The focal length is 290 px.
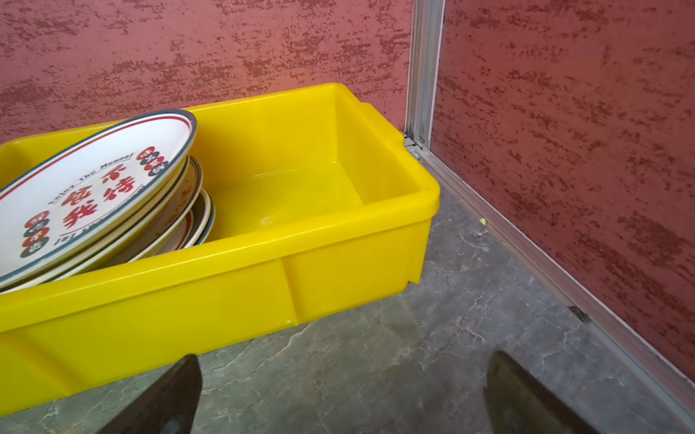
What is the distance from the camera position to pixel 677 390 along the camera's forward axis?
20.2 cm

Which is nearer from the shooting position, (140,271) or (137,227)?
(140,271)

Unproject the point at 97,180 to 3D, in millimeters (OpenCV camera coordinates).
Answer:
(-230, -32, 259)

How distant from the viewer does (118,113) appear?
0.368m

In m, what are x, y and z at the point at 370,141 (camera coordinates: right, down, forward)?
(0.020, -0.064, 0.259)

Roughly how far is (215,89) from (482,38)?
349 millimetres

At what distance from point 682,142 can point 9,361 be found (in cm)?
43.4

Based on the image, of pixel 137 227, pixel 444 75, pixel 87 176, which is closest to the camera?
pixel 137 227

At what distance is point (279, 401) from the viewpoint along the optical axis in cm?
18.8

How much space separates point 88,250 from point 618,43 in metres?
0.395

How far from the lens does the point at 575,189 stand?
282 mm

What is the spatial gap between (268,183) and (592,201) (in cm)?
33.7

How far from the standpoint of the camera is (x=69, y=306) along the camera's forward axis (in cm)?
13.9

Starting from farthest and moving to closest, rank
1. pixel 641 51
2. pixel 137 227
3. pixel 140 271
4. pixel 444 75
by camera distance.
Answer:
pixel 444 75
pixel 641 51
pixel 137 227
pixel 140 271

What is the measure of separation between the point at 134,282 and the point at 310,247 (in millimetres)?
89

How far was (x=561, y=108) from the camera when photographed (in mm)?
276

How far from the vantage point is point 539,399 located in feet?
0.245

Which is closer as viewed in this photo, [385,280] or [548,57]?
[385,280]

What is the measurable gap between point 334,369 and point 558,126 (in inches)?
11.41

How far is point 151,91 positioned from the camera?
366 millimetres

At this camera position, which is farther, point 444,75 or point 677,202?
point 444,75

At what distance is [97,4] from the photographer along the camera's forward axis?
0.995 ft

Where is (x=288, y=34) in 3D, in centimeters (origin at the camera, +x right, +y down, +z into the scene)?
(-7.9, -23.2, 38.2)
